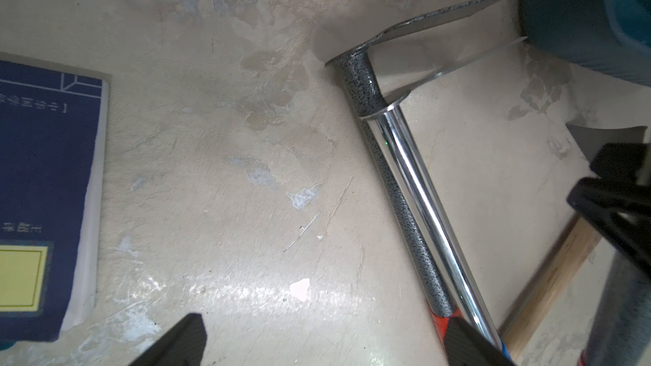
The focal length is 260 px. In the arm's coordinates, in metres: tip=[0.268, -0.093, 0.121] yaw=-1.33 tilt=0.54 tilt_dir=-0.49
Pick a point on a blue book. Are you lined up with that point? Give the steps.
Blue book: pixel (38, 111)
Spot straight below the gripper: (276, 245)
Offset right in the picture ≈ -0.122 m
Offset up in the picture ≈ 0.083 m
Picture right, in the arm's axes = (cos(yaw), sin(yaw)) = (cos(-1.33), sin(-1.33)) = (0.238, -0.971)
Picture up, in the arm's axes = (-sin(yaw), cos(yaw)) = (0.971, 0.238)
Move = offset right × picture right + offset up × picture up = -0.122 × (0.238, -0.971) + 0.083 × (0.971, 0.238) = (0.052, 0.138) m
Goal = tip + move = (0.268, -0.093) + (0.052, 0.138) = (0.320, 0.045) m
Length of the move = √(0.052² + 0.138²) = 0.147 m
Lined up (within 0.02 m)? 0.147 ≥ 0.02, so no
